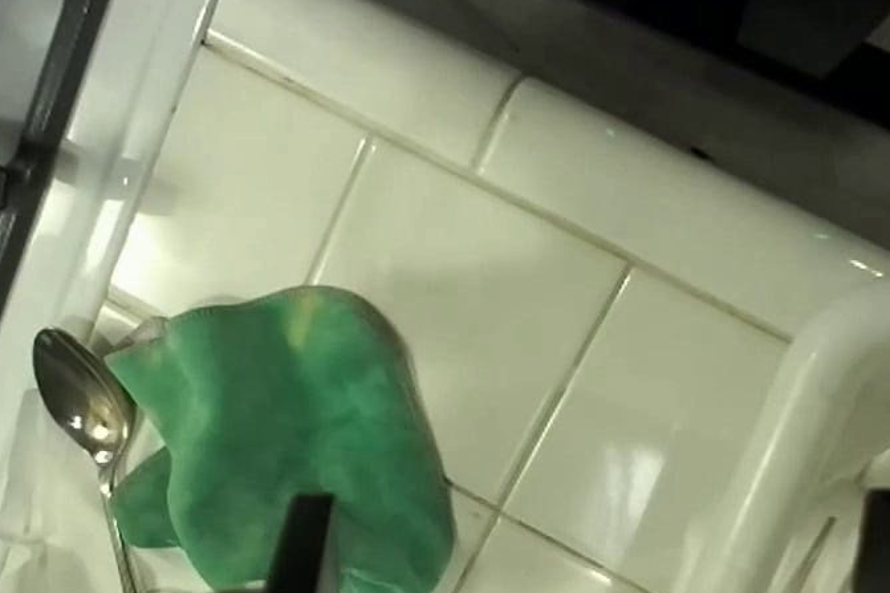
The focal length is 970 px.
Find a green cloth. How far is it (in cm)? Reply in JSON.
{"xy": [311, 438], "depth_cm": 39.4}
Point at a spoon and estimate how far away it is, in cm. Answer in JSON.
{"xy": [84, 399], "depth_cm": 40.3}
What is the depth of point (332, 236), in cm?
38.6
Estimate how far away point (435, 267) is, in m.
0.379
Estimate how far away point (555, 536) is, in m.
0.387
